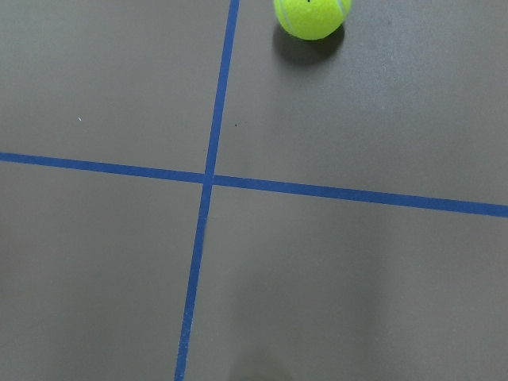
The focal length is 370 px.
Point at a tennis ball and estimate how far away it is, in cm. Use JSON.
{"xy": [305, 19], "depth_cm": 31.5}
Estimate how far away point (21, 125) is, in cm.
42.6
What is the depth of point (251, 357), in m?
0.347
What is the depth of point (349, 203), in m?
0.340
